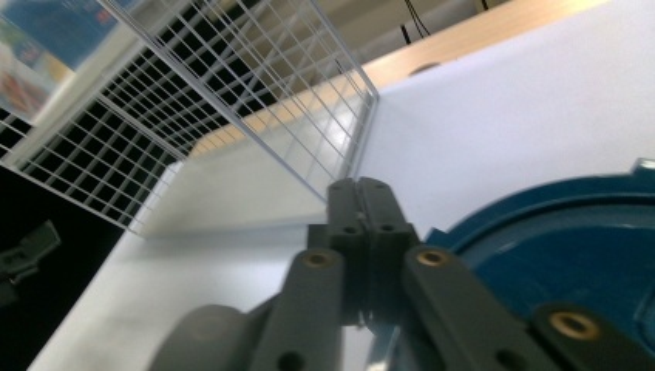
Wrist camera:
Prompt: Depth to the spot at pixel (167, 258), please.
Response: Around 43.1 cm.

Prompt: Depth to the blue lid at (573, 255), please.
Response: Around 8.6 cm.

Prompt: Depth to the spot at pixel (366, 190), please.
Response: Around 10.1 cm.

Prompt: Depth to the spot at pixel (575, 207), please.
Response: Around 9.1 cm.

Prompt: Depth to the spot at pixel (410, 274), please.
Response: Around 6.7 cm.

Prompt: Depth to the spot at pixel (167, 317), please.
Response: Around 34.8 cm.

